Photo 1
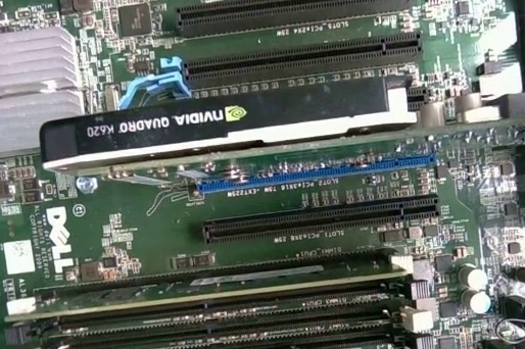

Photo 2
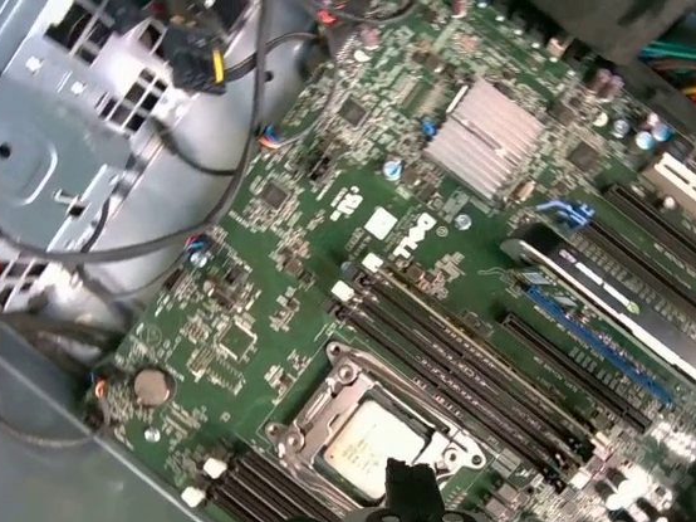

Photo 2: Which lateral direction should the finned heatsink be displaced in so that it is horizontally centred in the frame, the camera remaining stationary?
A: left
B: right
A
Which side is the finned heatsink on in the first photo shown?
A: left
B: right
A
